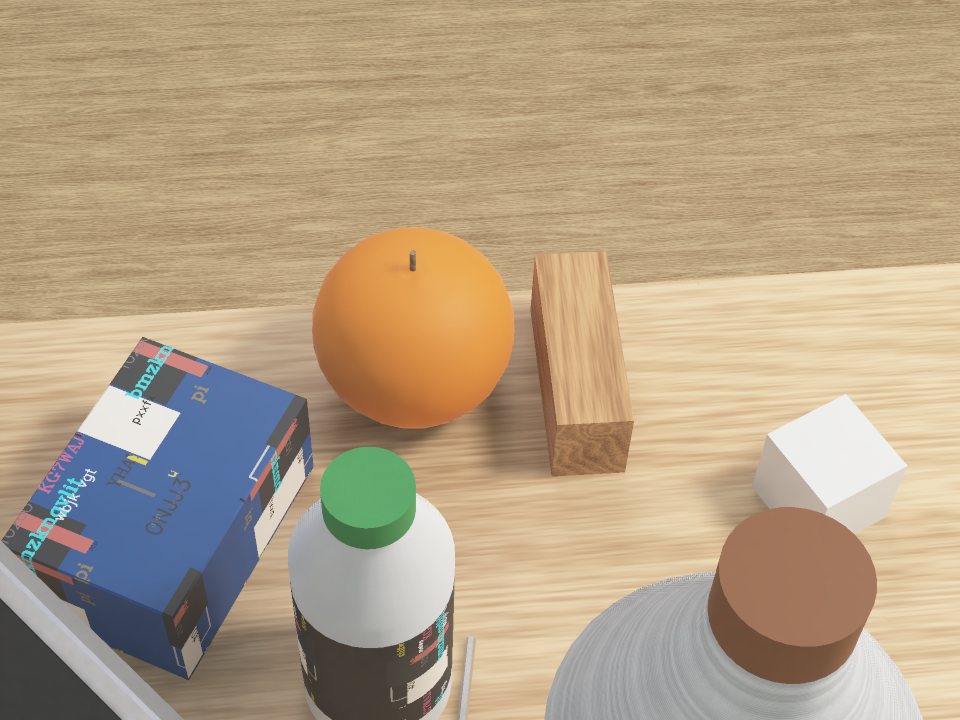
**Which is closest to the camera between the box at pixel 166,502 and the bottle at pixel 373,593?**
the bottle

**Which is closest to the camera between the surface at 793,151 and the cube at pixel 830,466?**
the cube at pixel 830,466

**Which is closest to the camera between the surface at 801,556 and the block at pixel 580,364?**
the surface at 801,556

**Which is closest to the camera between the surface at 419,613 and the surface at 887,502?**
the surface at 419,613

**Which is closest to the camera between the surface at 74,680 and the surface at 469,351?**
the surface at 74,680

**How much distance separates the camera from the surface at 565,714? Answer in cm.**
38.0 cm

